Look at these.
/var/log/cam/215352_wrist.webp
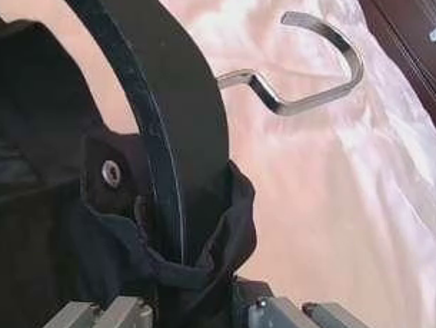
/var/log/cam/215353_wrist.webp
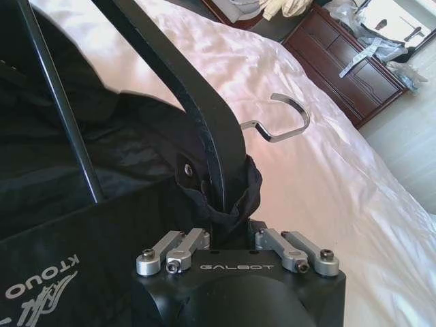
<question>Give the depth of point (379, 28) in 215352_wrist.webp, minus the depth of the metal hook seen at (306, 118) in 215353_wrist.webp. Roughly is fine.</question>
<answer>198 cm.</answer>
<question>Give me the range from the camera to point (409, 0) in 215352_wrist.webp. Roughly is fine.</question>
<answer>269 cm.</answer>
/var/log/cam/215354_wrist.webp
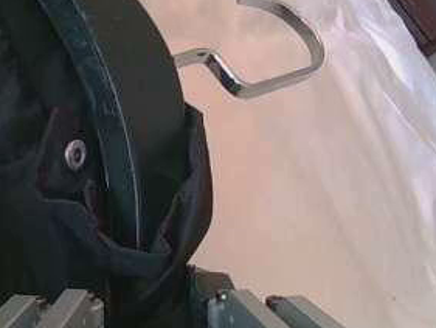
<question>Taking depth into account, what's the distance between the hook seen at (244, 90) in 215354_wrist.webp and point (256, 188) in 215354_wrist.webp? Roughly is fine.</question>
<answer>8 cm.</answer>
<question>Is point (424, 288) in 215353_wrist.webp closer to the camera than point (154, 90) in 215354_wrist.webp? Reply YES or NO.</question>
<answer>NO.</answer>
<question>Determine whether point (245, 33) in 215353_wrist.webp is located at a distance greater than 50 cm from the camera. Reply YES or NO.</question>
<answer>YES.</answer>
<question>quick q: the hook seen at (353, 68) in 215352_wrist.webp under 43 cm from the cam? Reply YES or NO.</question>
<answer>NO.</answer>
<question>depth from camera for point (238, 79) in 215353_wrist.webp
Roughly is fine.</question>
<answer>68 cm.</answer>
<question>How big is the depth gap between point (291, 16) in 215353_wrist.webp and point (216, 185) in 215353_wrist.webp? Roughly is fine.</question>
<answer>224 cm.</answer>
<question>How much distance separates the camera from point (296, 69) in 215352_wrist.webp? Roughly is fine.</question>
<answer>76 cm.</answer>
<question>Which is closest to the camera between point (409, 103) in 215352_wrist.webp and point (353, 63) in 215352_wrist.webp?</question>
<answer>Point (353, 63) in 215352_wrist.webp.</answer>
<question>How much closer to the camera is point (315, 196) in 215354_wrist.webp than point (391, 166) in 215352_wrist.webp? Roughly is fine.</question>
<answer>37 cm.</answer>
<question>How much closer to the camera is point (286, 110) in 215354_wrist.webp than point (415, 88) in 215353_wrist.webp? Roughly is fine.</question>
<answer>166 cm.</answer>
